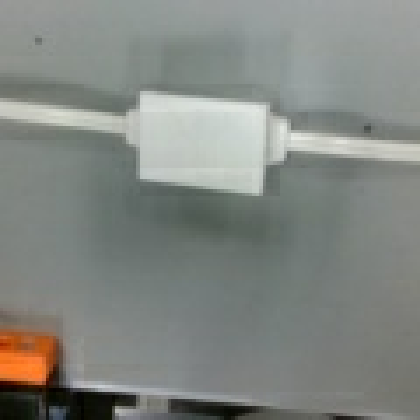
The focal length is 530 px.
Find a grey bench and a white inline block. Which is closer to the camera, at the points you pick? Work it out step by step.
Grey bench: at (211, 288), depth ≈ 22.6 cm
White inline block: at (204, 141), depth ≈ 17.7 cm
Comparison: 17.7 < 22.6
Answer: white inline block
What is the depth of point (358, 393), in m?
0.24
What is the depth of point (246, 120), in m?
0.17
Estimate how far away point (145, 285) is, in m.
0.23
